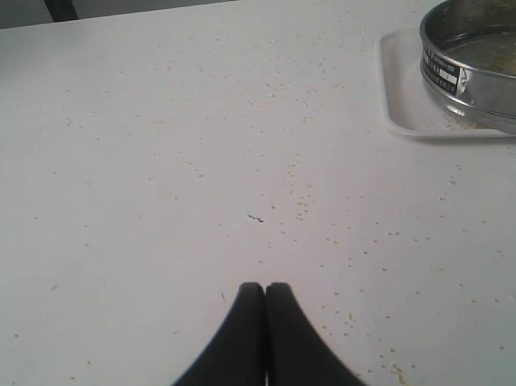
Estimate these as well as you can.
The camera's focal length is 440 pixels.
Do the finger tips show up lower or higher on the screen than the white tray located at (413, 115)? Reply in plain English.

The finger tips are lower in the shot.

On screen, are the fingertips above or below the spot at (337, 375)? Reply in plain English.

In the 2D image, the fingertips are above the spot at (337, 375).

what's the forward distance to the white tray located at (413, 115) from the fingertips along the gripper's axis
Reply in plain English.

To be level with the white tray, the gripper must still advance 302 millimetres.

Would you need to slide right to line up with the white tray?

Yep

